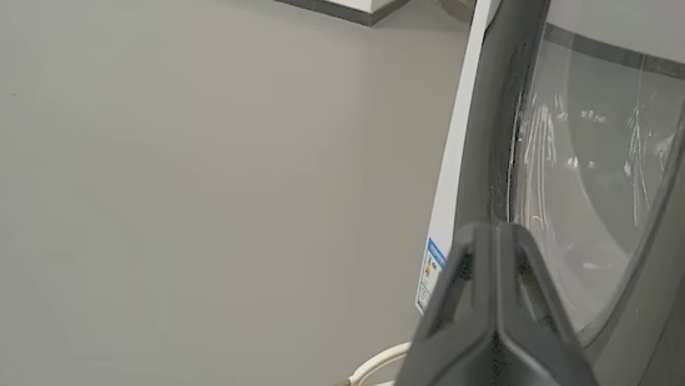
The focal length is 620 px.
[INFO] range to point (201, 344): 71.5 centimeters
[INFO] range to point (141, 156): 100.1 centimeters
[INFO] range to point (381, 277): 82.0 centimeters
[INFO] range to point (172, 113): 112.1 centimeters
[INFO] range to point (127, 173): 96.3 centimeters
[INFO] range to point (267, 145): 107.0 centimeters
